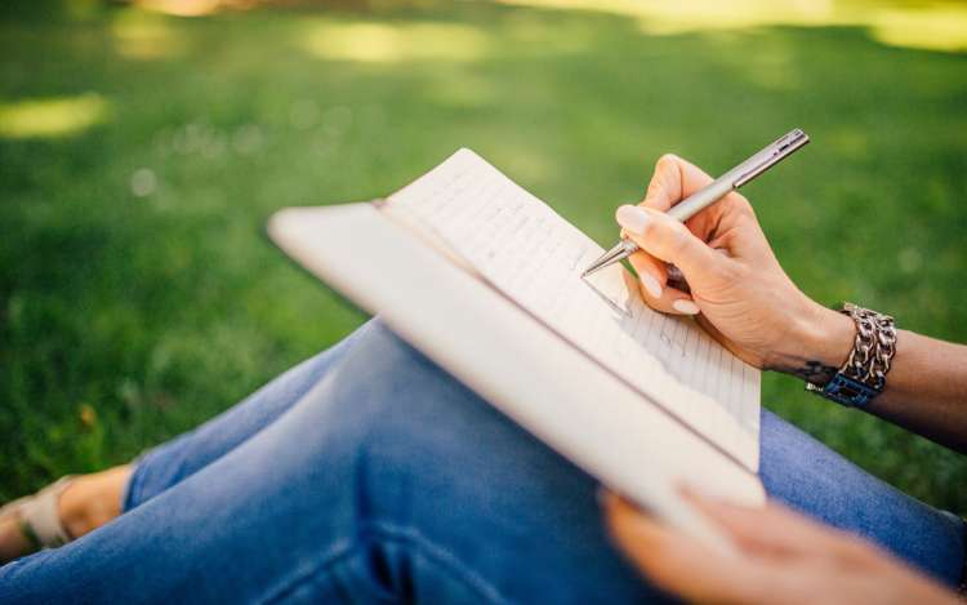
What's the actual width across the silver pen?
9mm
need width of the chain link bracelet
20mm
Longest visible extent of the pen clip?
45mm
